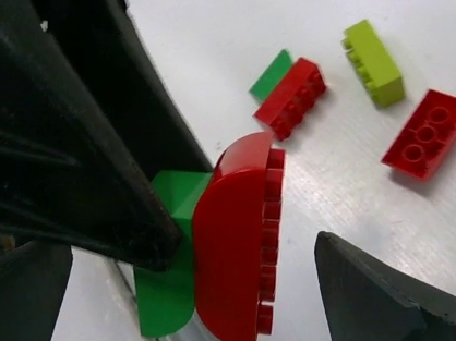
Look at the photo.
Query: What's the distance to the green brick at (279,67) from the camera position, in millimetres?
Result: 357 mm.
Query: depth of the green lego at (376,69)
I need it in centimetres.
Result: 31.5 cm.
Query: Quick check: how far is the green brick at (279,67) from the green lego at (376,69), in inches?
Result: 3.1 in.
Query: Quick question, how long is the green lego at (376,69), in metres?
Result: 0.069 m.
